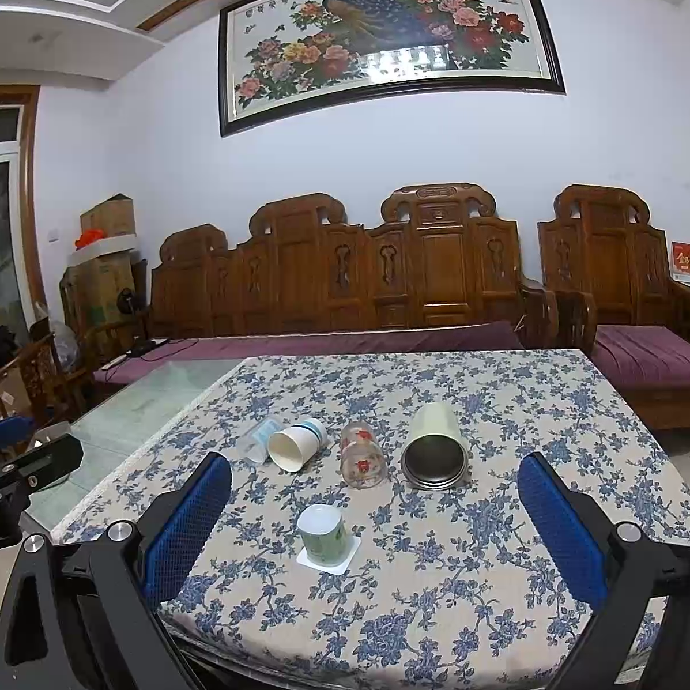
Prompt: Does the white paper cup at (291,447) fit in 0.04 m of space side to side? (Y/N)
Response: N

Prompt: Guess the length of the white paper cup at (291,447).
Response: 0.099 m

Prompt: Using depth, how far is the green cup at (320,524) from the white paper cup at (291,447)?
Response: 0.193 m

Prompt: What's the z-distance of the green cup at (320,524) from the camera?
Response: 0.349 m

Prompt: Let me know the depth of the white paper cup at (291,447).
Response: 0.524 m

